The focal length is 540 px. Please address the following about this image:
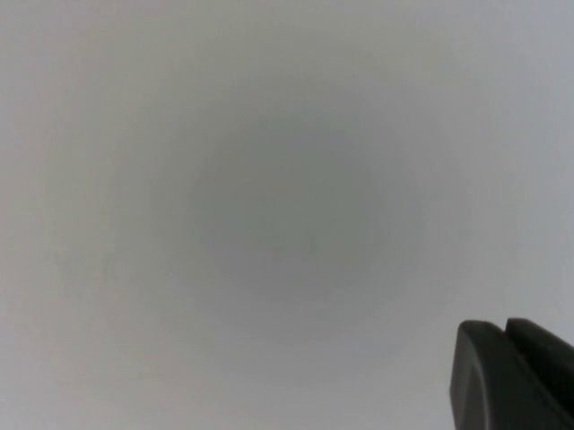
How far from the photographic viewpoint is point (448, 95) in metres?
0.37

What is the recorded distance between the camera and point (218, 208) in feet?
1.25

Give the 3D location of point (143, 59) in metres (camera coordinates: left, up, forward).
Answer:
(0.098, 0.108, 0.369)

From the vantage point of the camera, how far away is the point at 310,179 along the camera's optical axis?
0.38 meters

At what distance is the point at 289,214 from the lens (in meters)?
0.38

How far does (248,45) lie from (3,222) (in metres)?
0.21

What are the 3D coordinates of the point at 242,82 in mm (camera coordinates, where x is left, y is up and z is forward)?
(32, 93, 372)

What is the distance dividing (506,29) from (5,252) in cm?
37.6

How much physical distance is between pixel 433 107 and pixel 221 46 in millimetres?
150

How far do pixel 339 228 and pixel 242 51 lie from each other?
0.14m

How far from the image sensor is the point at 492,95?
375 mm

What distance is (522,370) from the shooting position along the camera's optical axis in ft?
0.29

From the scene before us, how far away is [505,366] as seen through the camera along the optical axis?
0.295ft

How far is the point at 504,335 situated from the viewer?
0.10 meters

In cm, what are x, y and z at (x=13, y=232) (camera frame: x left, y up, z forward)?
(19.3, -0.9, 38.5)

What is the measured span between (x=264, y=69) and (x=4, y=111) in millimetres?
174

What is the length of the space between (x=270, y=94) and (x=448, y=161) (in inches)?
5.17

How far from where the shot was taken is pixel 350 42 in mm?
368
